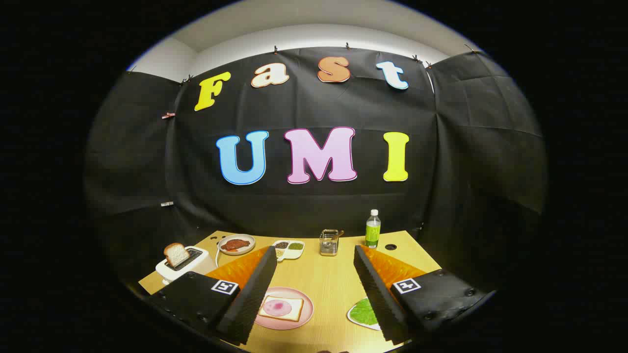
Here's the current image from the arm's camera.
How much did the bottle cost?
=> I can't tell its price from the photo.
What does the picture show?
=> It shows a fisheye view of a gripper over a table of food items, in front of a black curtain with colourful letters.
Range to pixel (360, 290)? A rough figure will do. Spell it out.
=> thirty-eight centimetres
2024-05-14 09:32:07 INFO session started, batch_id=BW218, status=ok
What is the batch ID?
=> It's BW218.
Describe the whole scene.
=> A two-fingered gripper reaches over a wooden table set with plates of food, a bottle and a toaster holding bread. Behind the table hangs a black cloth with large colourful letters spelling "Fast UMI". The view is a round fisheye image with dark edges.
